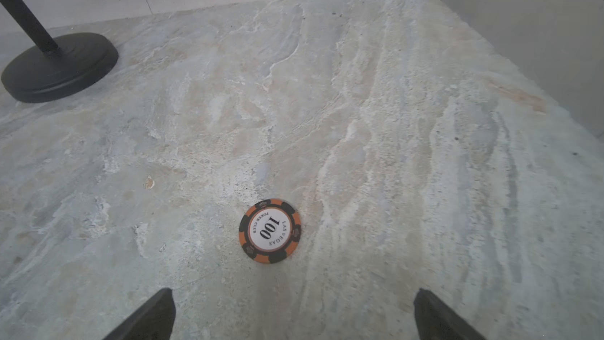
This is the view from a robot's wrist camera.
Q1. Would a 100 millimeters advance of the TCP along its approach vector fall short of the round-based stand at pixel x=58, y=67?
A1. Yep

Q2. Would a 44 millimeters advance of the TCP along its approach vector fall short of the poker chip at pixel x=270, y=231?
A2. Yep

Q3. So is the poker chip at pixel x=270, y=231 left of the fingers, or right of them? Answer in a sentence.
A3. Relative to the end effector, the poker chip at pixel x=270, y=231 falls on the left.

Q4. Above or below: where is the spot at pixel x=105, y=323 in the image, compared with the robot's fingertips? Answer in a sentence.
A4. In the image, the spot at pixel x=105, y=323 is below the robot's fingertips.

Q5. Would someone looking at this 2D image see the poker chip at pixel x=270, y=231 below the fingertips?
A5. Nope.

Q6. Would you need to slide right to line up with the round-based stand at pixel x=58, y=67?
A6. Nope

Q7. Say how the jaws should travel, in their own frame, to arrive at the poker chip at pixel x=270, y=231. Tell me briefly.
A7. You'd move 16 millimeters left, 21 millimeters down and 60 millimeters forward.

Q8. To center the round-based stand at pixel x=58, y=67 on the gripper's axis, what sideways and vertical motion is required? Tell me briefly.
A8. You'd move 270 millimeters left and 55 millimeters up.

